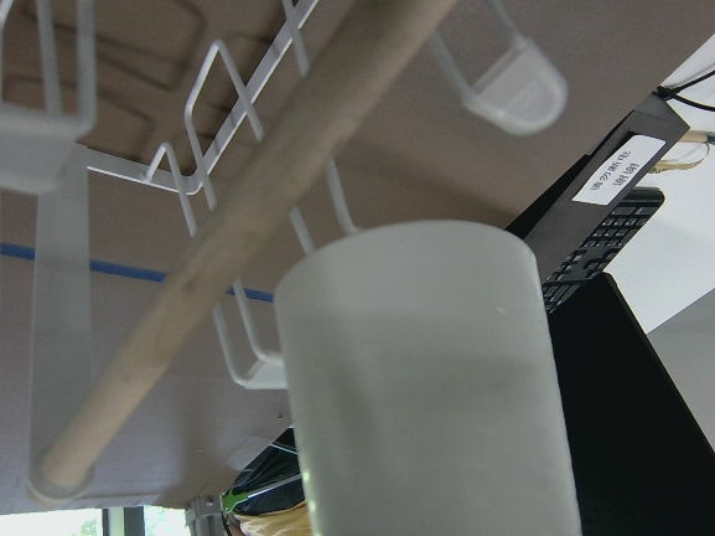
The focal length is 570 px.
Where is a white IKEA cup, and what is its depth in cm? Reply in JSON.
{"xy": [425, 401], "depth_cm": 11.2}
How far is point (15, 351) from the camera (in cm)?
39.5
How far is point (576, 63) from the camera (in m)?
0.353
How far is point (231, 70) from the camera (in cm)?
24.2
